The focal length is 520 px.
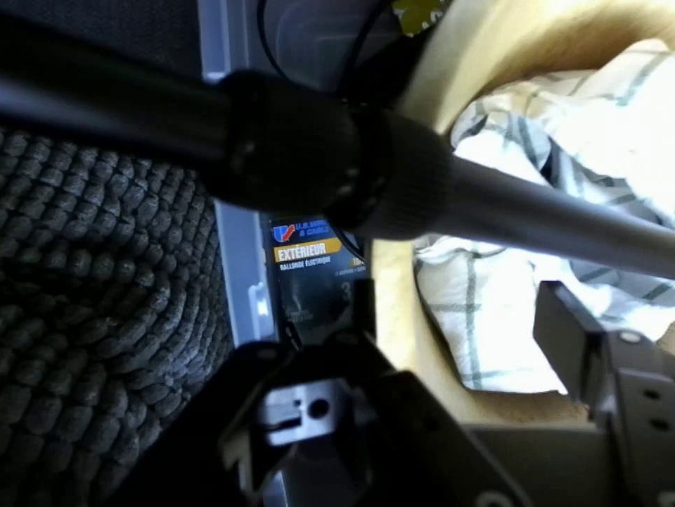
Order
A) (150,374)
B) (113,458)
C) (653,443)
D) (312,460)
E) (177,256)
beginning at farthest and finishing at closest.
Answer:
(177,256), (150,374), (113,458), (312,460), (653,443)

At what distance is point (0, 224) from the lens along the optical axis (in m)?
0.241

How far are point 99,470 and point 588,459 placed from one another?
6.61 inches

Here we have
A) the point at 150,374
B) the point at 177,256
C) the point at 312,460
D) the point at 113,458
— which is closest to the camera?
the point at 312,460

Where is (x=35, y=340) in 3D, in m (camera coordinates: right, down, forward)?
(-0.115, 0.033, 0.203)

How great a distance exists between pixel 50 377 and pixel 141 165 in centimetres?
16.4

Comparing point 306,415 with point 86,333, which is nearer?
point 306,415

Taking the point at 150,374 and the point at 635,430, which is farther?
the point at 150,374

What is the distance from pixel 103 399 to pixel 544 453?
172 millimetres

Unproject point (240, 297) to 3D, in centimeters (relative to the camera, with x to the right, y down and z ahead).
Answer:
(-4.9, 2.2, 26.4)

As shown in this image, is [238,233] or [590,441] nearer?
[590,441]

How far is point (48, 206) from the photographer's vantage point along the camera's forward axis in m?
0.263

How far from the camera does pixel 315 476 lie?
10.1 centimetres

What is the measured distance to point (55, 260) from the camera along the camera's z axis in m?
0.246

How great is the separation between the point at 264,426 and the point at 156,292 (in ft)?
0.559

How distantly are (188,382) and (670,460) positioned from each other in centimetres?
8.7

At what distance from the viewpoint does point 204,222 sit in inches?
13.36

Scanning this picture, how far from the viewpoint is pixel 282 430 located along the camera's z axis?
0.352 feet

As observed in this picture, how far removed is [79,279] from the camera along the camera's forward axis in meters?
0.246

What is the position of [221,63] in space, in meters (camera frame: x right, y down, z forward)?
(-0.053, -0.088, 0.243)

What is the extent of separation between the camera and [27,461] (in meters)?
0.173

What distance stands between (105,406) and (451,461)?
0.167 metres

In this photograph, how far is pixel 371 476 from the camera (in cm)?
8.1
